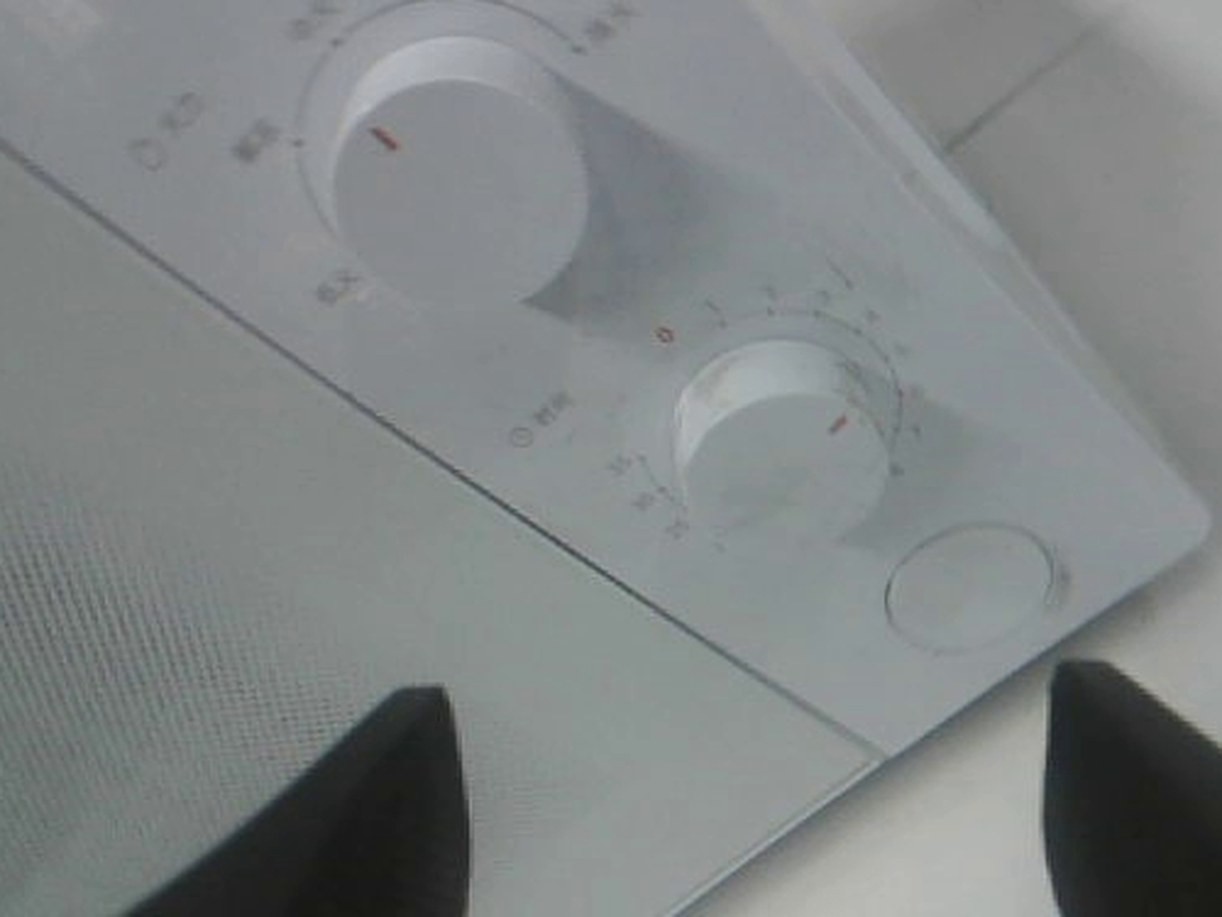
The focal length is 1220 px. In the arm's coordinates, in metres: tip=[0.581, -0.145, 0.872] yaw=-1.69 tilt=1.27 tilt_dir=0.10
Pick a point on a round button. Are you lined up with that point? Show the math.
Round button: pixel (969, 588)
Spot straight below the gripper: below the image
Error right in the image ~ -0.008 m
Error up in the image ~ 0.097 m
Image right, in the arm's axes = (cos(yaw), sin(yaw)) = (cos(-1.69), sin(-1.69)) = (-0.119, -0.993)
Image up, in the arm's axes = (-sin(yaw), cos(yaw)) = (0.993, -0.119)
Move = error right * image right + error up * image up = -0.008 * (-0.119, -0.993) + 0.097 * (0.993, -0.119) = (0.097, -0.004) m
Target = tip + move = (0.581, -0.145) + (0.097, -0.004) = (0.678, -0.149) m
Distance to move = sqrt(0.097**2 + (-0.004)**2) = 0.097 m
Lined up (within 0.02 m)? 0.097 >= 0.02, so no
